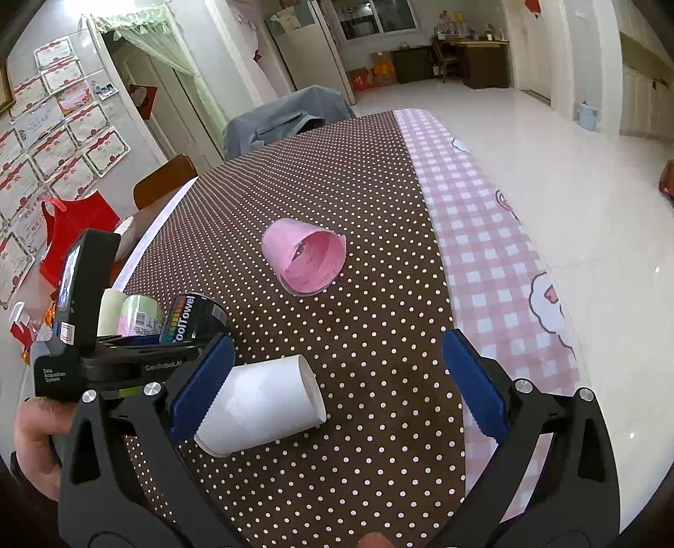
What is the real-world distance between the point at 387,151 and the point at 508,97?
129.67 inches

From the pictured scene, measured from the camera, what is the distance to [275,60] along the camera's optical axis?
246.9 centimetres

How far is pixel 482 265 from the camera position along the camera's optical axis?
0.695ft

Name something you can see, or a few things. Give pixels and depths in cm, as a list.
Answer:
- pink checked cloth (485, 236): 23.1 cm
- white paper cup (261, 405): 13.8 cm
- pink cup (306, 259): 23.7 cm

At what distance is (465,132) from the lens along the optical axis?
1827mm

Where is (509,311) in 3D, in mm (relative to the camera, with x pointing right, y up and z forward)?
(139, -42, 175)

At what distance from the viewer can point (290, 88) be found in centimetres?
288.1

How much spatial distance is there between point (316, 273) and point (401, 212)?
0.12 m

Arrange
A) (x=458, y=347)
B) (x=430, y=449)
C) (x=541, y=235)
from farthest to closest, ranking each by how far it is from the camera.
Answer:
1. (x=541, y=235)
2. (x=430, y=449)
3. (x=458, y=347)

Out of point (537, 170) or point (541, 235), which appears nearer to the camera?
point (541, 235)

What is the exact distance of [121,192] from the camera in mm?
996

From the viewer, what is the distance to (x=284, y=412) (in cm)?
13.8

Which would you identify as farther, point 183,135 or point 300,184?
point 183,135

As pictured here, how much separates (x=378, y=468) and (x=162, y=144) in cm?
267.8

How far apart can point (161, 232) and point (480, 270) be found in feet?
2.10

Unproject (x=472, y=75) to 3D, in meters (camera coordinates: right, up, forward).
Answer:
(1.800, 2.453, 2.470)

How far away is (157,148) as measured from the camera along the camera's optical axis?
124.8 centimetres

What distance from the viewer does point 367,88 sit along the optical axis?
3.77 m
